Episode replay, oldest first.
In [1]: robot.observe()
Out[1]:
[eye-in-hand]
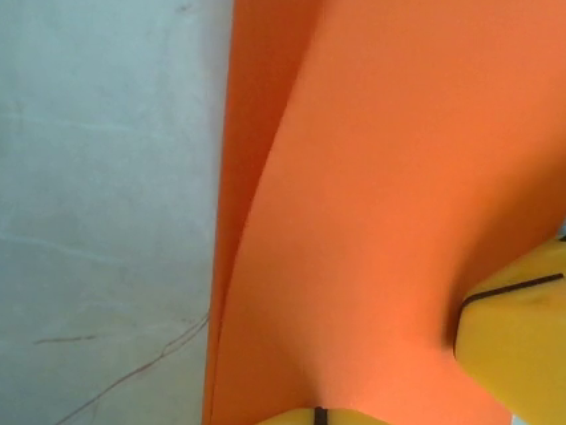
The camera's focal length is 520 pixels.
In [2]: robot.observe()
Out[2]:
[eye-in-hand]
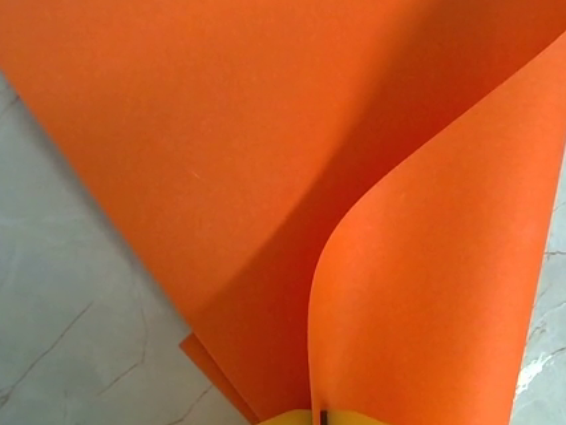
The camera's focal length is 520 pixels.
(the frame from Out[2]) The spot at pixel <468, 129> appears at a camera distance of 9 centimeters.
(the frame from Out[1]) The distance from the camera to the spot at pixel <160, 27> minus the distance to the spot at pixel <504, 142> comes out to -5 centimeters.
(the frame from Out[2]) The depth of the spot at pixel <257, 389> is 8 centimeters.
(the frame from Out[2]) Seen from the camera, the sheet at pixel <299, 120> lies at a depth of 8 centimeters.
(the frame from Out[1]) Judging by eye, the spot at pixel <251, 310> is 8 centimeters from the camera.
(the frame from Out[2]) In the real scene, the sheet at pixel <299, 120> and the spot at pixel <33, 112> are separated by 4 centimeters, point to point.
